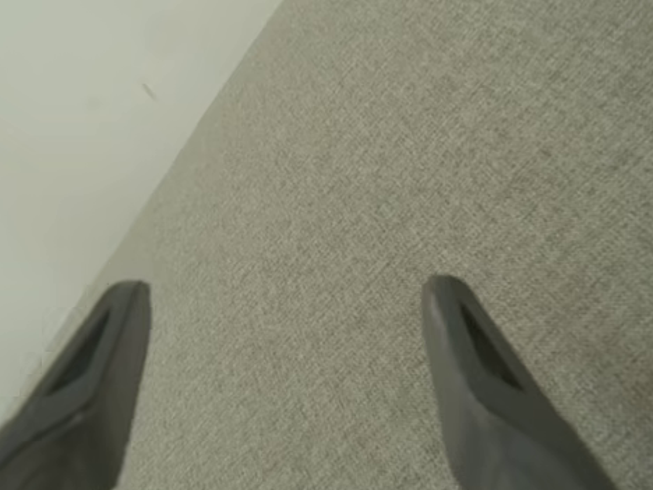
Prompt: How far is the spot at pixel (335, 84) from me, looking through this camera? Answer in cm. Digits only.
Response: 26.6

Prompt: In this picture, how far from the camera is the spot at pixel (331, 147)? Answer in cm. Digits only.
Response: 24.8

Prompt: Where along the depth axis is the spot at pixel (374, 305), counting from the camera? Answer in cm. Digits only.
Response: 19.8

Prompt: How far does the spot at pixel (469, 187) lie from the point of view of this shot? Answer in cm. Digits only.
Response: 18.8

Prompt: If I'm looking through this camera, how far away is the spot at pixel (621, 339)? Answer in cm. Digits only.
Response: 14.3

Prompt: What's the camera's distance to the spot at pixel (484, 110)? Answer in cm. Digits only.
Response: 19.5

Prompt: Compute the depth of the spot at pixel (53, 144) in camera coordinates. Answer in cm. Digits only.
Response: 54.8

